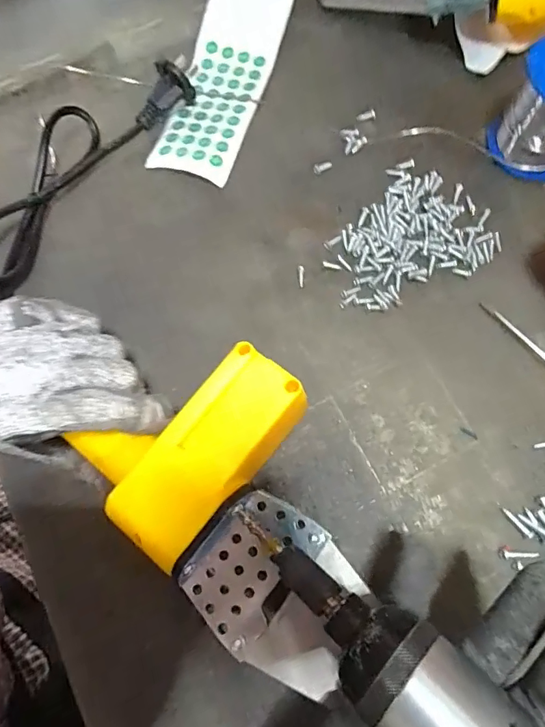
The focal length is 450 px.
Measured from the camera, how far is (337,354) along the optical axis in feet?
0.972

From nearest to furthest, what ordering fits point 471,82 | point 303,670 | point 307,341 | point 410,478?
1. point 303,670
2. point 410,478
3. point 307,341
4. point 471,82

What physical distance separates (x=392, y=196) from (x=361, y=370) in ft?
0.423

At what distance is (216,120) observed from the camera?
346 mm

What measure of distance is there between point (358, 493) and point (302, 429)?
0.051 metres

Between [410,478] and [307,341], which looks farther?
[307,341]

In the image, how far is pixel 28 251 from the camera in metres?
0.317

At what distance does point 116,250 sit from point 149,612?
0.755ft

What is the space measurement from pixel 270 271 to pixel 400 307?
9.1cm

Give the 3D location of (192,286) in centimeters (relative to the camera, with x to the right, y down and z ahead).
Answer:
(-5.4, -5.2, 31.5)

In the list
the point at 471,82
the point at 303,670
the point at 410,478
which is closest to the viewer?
the point at 303,670

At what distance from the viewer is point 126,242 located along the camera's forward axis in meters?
0.325

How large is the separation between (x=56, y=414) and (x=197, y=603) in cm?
11.4

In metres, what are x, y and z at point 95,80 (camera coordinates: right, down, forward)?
(-0.133, -0.214, 0.361)

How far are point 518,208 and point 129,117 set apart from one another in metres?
0.291

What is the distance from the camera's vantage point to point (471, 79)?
35.2 cm

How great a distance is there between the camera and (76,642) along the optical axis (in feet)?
0.823

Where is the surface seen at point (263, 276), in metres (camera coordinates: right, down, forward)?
(-0.005, -0.059, 0.310)

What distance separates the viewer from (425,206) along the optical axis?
1.037 feet

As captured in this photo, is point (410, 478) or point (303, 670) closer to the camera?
point (303, 670)

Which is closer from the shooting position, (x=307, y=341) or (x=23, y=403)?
(x=23, y=403)

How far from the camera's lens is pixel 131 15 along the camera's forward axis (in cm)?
38.7

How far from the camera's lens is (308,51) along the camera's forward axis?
1.227 ft
